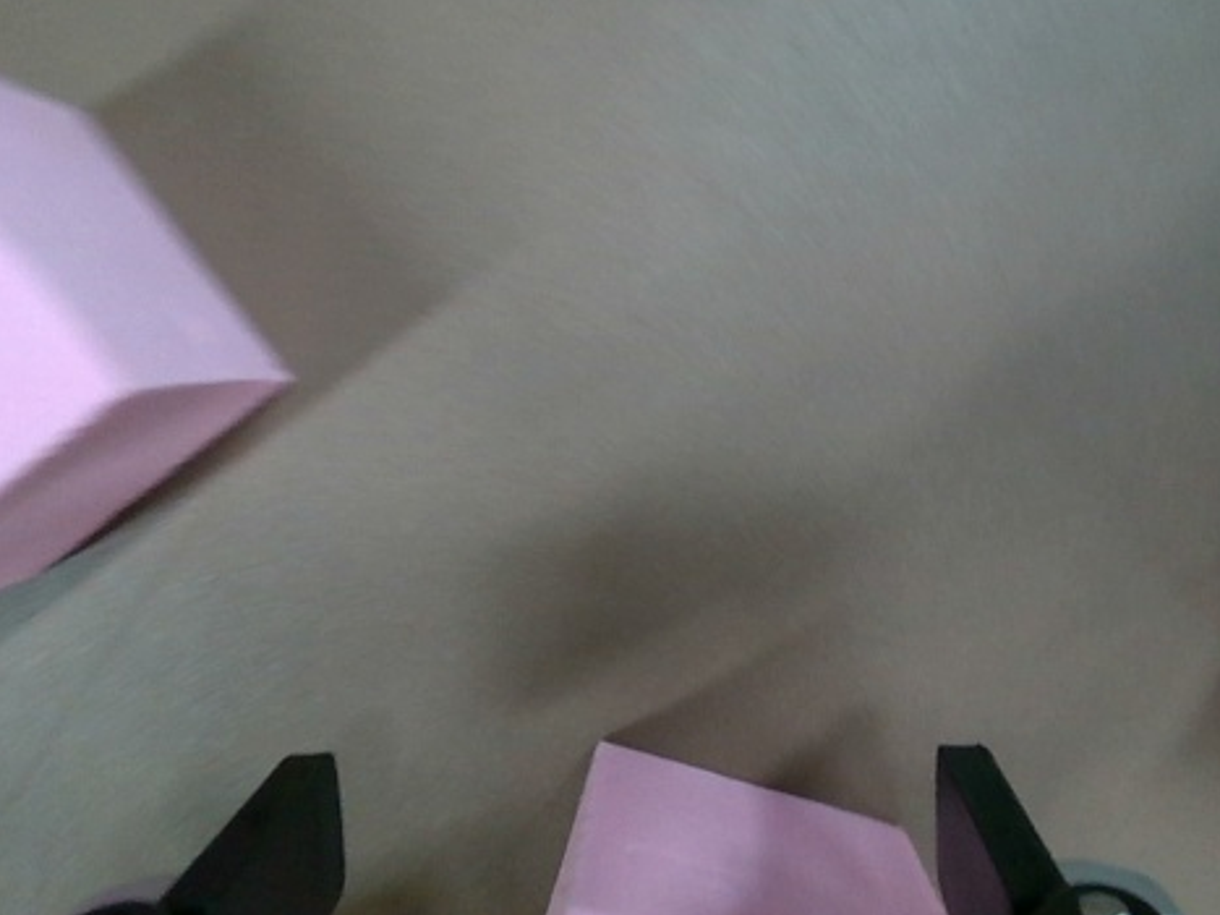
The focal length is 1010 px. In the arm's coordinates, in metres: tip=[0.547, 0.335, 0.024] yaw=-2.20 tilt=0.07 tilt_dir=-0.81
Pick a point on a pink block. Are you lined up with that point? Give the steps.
Pink block: at (740, 895)
Spot straight below the gripper: (646, 705)
Gap right in the image ≈ 0.015 m
Gap up in the image ≈ -0.015 m
Image right, in the arm's axes = (cos(yaw), sin(yaw)) = (cos(-2.20), sin(-2.20)) = (-0.589, -0.808)
Image up, in the arm's axes = (-sin(yaw), cos(yaw)) = (0.808, -0.589)
Move = gap right × image right + gap up × image up = 0.015 × (-0.589, -0.808) + (-0.015) × (0.808, -0.589) = (-0.021, -0.003) m
New position = tip + move = (0.547, 0.335) + (-0.021, -0.003) = (0.526, 0.332) m
Distance to move = √((-0.021)² + (-0.003)²) = 0.021 m
Lined up (within 0.02 m)? 0.021 ≥ 0.02, so no
